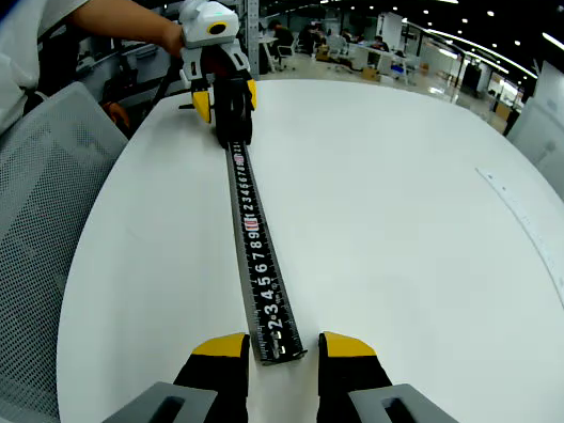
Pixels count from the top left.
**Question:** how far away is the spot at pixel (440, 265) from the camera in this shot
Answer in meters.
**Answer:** 0.160 meters

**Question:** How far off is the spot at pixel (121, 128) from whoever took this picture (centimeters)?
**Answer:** 76.6 centimeters

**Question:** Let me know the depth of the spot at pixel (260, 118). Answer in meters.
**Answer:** 0.358 meters

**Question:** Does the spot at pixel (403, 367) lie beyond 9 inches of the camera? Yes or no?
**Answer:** no

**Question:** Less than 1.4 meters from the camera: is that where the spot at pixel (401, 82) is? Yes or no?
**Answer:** no

